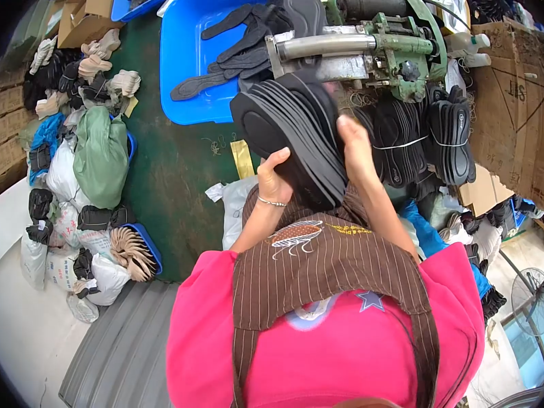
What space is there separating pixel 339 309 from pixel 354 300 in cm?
1.9

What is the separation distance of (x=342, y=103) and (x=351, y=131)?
0.285m

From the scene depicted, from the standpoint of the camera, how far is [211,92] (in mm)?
741

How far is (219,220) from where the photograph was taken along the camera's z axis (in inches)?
62.64

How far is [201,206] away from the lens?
155.6cm

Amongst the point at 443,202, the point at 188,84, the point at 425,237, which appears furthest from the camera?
the point at 443,202

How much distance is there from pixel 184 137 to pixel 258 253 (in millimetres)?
1331

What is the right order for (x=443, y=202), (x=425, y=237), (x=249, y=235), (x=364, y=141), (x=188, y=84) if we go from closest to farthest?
(x=364, y=141) < (x=249, y=235) < (x=188, y=84) < (x=425, y=237) < (x=443, y=202)

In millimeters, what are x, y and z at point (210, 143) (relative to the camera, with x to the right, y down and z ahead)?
(-410, -408, 1313)

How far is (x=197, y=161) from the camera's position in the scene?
1404mm

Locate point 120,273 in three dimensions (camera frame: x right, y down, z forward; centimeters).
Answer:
(-148.3, 66.8, 155.4)

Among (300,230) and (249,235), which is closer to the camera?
(300,230)

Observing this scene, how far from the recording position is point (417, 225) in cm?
106.9

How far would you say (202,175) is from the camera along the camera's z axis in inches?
56.40

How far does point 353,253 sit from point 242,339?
0.538ft

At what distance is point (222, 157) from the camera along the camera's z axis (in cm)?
136.6

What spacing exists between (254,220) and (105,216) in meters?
1.804

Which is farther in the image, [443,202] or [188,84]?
[443,202]

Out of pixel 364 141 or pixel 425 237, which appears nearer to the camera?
pixel 364 141

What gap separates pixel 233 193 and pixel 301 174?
1033 millimetres

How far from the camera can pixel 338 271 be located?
201 millimetres

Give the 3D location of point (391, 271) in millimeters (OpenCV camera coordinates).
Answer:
(137, 77, 202)

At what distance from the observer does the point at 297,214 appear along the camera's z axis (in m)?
0.406
